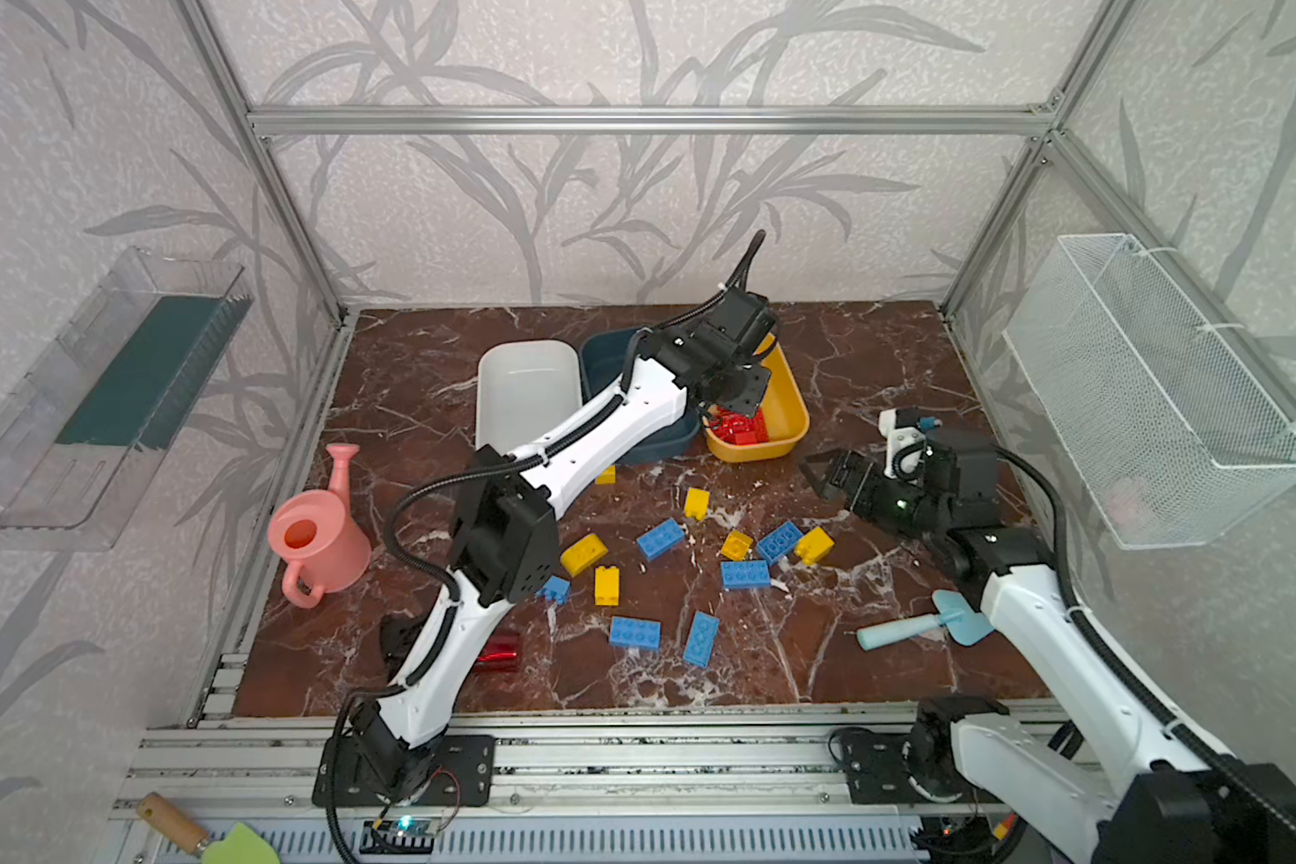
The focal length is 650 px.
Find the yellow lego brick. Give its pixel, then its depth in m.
(606, 582), 0.869 m
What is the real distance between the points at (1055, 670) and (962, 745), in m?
0.185
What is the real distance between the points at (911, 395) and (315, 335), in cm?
108.2
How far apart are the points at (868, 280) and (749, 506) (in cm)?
54.1
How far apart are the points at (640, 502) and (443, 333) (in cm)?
49.9
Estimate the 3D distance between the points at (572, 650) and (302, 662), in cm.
34.8
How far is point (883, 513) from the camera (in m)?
0.725
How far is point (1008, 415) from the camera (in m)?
1.111
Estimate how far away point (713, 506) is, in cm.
96.9
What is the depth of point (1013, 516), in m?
0.967
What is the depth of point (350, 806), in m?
0.724
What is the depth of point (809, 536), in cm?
91.7
